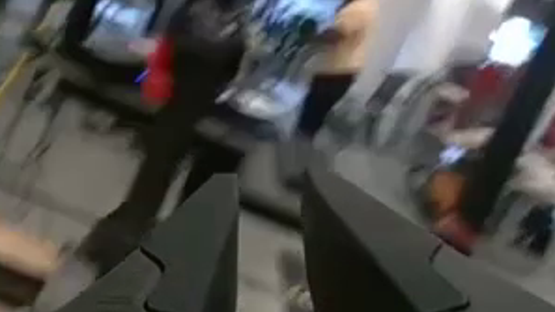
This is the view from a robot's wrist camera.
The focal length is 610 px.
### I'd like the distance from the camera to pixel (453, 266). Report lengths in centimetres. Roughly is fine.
7 cm.

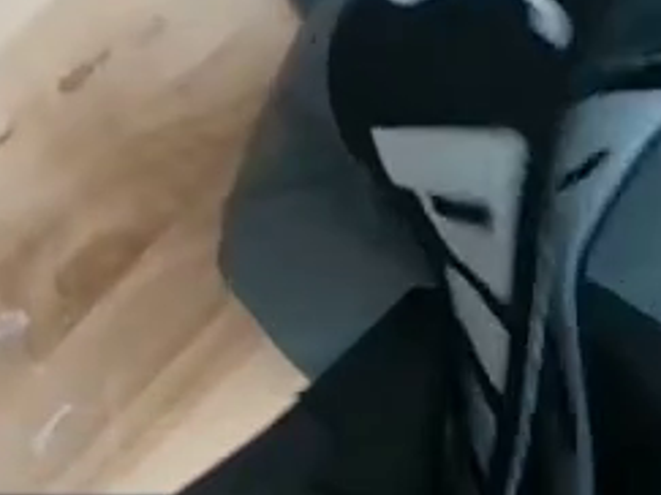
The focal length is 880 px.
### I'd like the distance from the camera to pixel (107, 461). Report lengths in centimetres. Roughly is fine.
18 cm.

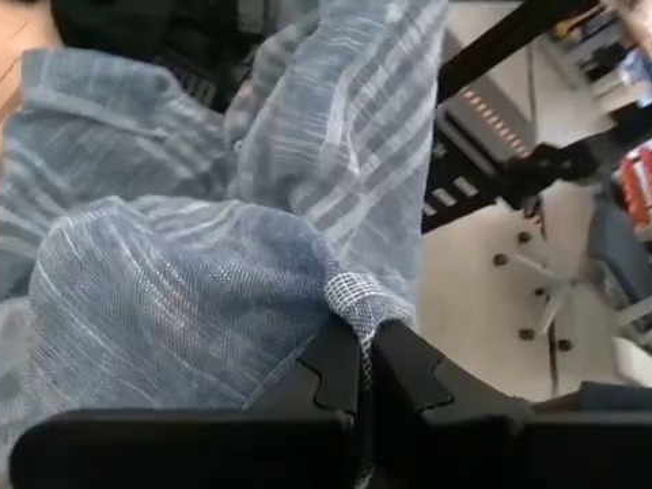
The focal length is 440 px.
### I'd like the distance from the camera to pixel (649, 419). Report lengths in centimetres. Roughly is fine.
4 cm.

